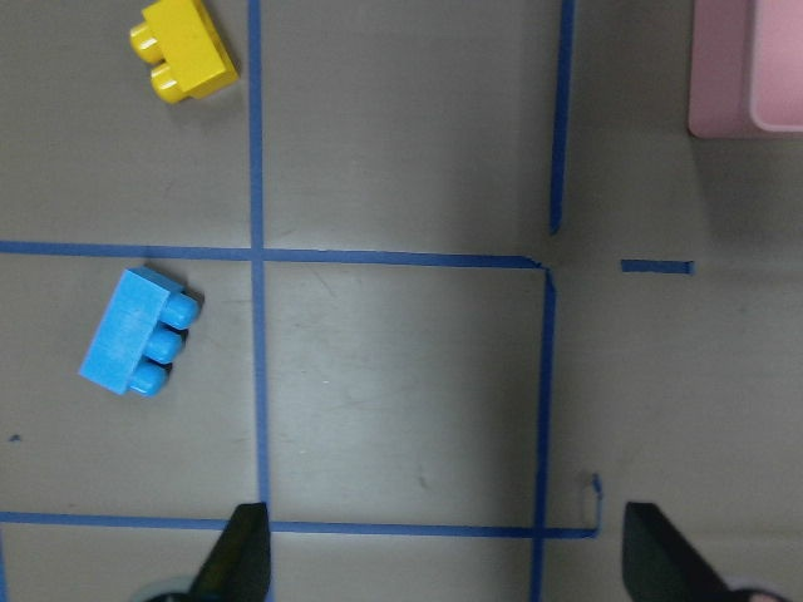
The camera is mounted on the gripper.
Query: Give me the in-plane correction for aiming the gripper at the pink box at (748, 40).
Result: right: 20.4 centimeters; up: 19.9 centimeters
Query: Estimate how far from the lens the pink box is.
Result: roughly 36.7 centimeters
